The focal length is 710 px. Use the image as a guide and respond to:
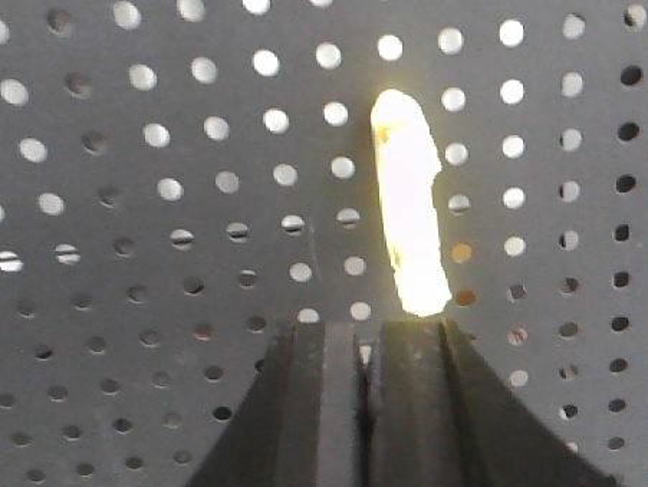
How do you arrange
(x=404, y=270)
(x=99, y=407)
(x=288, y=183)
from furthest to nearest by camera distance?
(x=99, y=407)
(x=288, y=183)
(x=404, y=270)

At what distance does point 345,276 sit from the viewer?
8.39 inches

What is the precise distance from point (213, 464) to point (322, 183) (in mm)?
126

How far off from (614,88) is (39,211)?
0.525 feet

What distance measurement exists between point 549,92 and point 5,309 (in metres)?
0.166

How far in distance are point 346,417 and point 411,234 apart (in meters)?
0.088

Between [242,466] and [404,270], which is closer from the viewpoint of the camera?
[242,466]

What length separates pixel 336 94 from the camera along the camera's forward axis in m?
0.186

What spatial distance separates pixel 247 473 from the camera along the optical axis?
0.078m

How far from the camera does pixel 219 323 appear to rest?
0.219m

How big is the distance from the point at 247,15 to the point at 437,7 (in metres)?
0.048

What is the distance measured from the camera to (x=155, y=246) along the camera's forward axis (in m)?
0.206

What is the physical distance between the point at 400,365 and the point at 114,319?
13.9cm

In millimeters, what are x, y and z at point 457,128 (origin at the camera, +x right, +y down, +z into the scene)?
(37, -32, 191)

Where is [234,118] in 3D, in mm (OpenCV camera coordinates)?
(-24, -33, 188)

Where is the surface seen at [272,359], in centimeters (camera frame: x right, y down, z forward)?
(-0.7, 1.6, 10.2)

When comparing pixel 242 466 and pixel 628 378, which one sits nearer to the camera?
pixel 242 466

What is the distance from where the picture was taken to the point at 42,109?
0.609 ft

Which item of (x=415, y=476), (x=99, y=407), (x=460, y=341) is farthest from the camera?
(x=99, y=407)

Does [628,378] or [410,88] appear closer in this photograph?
[410,88]

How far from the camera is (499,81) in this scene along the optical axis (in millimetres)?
185

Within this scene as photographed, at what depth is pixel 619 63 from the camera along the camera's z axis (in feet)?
0.600

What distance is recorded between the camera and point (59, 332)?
21.8 cm
